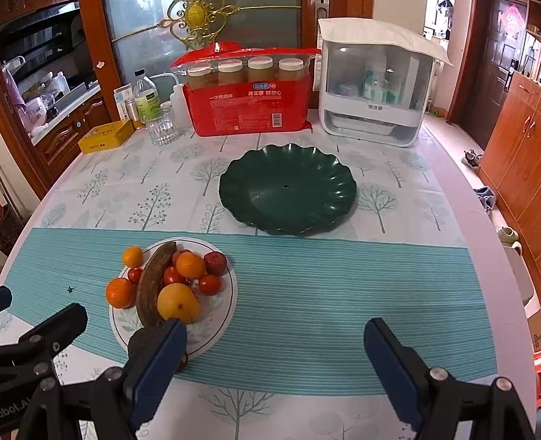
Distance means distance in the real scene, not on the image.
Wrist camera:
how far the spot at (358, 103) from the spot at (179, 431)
661 mm
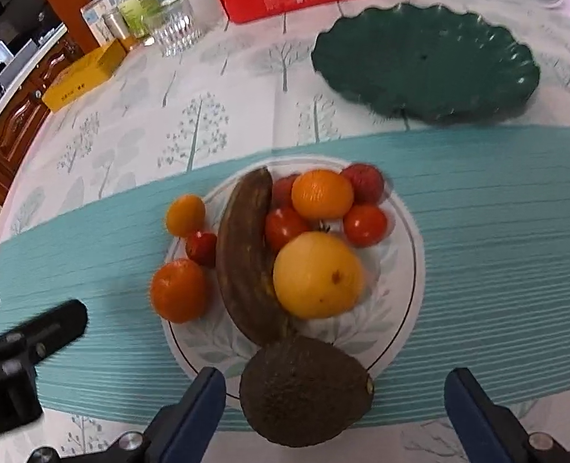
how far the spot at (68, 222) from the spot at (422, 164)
390 mm
